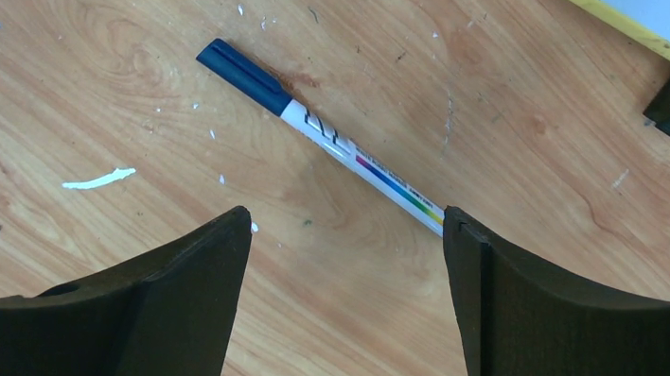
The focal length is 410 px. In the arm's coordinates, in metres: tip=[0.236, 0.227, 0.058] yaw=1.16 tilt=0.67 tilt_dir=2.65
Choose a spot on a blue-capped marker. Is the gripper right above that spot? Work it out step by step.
Blue-capped marker: pixel (325, 142)
Where the gripper would land: (344, 187)
Error right in the picture ≈ -0.008 m
Error up in the picture ≈ 0.024 m
Picture right, in the arm's axes = (cos(yaw), sin(yaw)) = (cos(1.16), sin(1.16)) = (0.399, 0.917)
Picture up, in the arm's axes = (-sin(yaw), cos(yaw)) = (-0.917, 0.399)
Move = error right × picture right + error up × picture up = -0.008 × (0.399, 0.917) + 0.024 × (-0.917, 0.399) = (-0.025, 0.002) m
Goal = tip + move = (0.236, 0.227) + (-0.025, 0.002) = (0.211, 0.229) m
Length of the move = √((-0.025)² + 0.002²) = 0.025 m
Lined up (within 0.02 m)? 0.025 ≥ 0.02, so no
